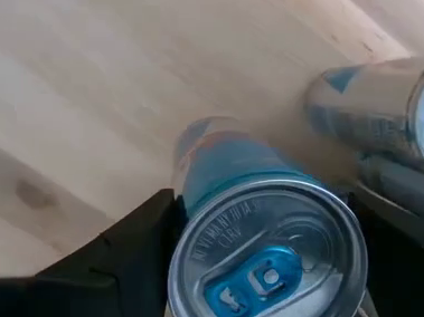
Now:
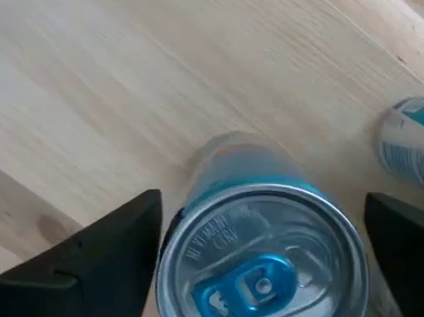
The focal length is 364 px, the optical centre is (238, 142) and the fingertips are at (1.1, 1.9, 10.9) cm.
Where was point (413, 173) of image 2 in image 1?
[329, 128]
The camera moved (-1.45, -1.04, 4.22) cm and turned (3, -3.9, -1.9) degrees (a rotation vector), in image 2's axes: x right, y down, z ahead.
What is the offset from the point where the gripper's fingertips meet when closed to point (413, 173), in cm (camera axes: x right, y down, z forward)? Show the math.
In image 1: (329, 128)
Lens distortion: small
Corrected for the turn = (329, 128) rotated by (-3, 3.9, 1.9) degrees = (356, 150)
Parallax in x = 356 - 413 = -57 px
Pixels from centre = 356 - 238 = 118 px
Depth = (focal length * move right - pixels from centre * move ahead) / parallax = (364 * (-1.45) - 118 * 4.22) / (-57) = (-527.8 - 497.96) / (-57) = -1025.76 / (-57) = 18.0 cm
Right of the camera = (x - centre x) * depth / focal length = (413 - 238) * 18.0 / 364 = 8.7 cm
Down from the camera = (y - centre y) * depth / focal length = (173 - 142) * 18.0 / 364 = 1.5 cm
Offset = (right, down, depth) - fingertips = (8.7, 1.5, 18.0) - (1.1, 1.9, 10.9) = (7.6, -0.4, 7.1) cm
Between the fingers? no
